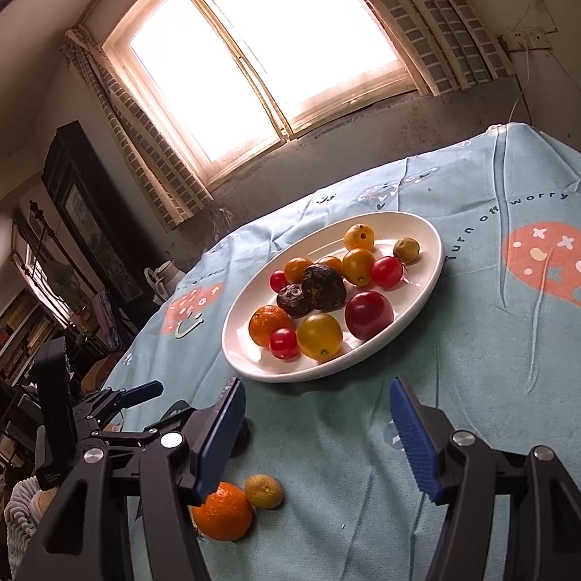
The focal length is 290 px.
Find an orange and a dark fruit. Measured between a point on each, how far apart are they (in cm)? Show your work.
Orange: at (266, 318), depth ≈ 28.5 cm
Dark fruit: at (322, 284), depth ≈ 28.1 cm
Difference across the image ≈ 6.4 cm
Depth difference = 28.5 - 28.1 = 0.4 cm
Total distance = √(difference across the image² + depth difference²) = √(6.4² + 0.4²) = 6.4 cm
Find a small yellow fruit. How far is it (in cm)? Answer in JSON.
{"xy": [264, 491], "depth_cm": 16.3}
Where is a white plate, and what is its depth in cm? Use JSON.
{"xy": [253, 361], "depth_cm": 28.3}
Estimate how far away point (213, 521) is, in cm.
14.3
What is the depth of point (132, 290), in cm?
161.1
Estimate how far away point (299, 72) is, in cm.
82.2
